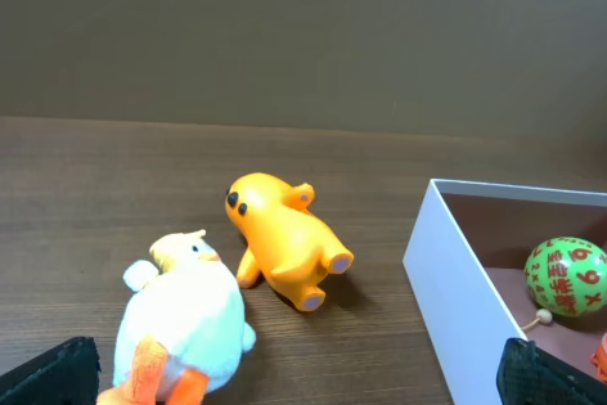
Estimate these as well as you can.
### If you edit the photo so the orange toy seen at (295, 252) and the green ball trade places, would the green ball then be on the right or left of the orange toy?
left

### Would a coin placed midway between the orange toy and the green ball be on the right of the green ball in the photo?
no

